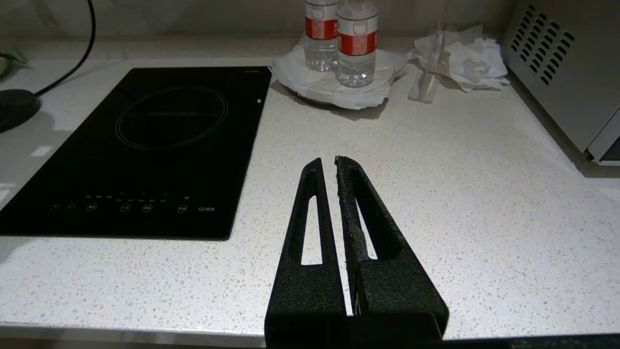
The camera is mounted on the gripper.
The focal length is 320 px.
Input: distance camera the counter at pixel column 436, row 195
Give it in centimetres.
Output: 41.2 centimetres.
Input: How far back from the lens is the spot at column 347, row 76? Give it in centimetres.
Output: 54.3 centimetres.
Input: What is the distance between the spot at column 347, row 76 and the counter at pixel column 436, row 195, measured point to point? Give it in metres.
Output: 0.254 metres.
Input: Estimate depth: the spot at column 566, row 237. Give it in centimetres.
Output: 36.3 centimetres.
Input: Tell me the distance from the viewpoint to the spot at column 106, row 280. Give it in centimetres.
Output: 33.9 centimetres.
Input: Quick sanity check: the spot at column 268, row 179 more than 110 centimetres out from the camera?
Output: No.
